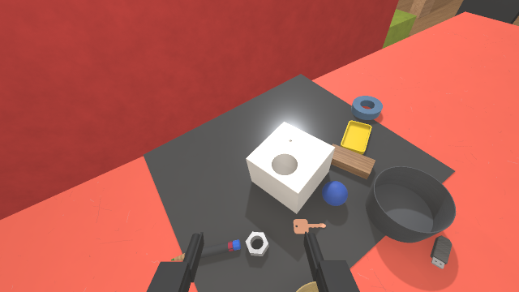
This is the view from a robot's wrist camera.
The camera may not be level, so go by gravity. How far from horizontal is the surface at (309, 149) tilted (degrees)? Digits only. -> 0
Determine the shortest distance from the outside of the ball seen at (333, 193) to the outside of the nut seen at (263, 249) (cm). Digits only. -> 11.9
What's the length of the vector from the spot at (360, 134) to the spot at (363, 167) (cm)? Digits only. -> 10.2
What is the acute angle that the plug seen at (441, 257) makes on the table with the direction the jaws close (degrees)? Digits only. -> 51
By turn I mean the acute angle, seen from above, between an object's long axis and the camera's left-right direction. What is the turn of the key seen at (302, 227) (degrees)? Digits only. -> 1
